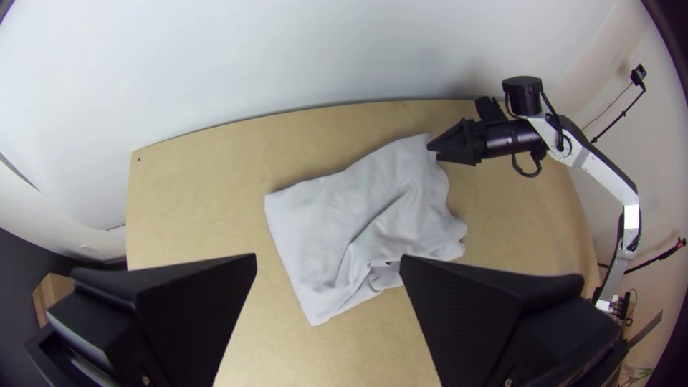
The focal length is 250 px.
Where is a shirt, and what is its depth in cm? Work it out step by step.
Position in the image: (358, 214)
Endpoints: (344, 170), (393, 287)
Apparent size = √((393 - 344)² + (287 - 170)²) = 127 px
Real size ≈ 19.7 cm
Distance = focal length · real size / apparent size = 250 · 19.7 / 127 = 38.8 cm
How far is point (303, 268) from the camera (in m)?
0.35
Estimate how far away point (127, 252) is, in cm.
32.5
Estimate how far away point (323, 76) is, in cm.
43.6
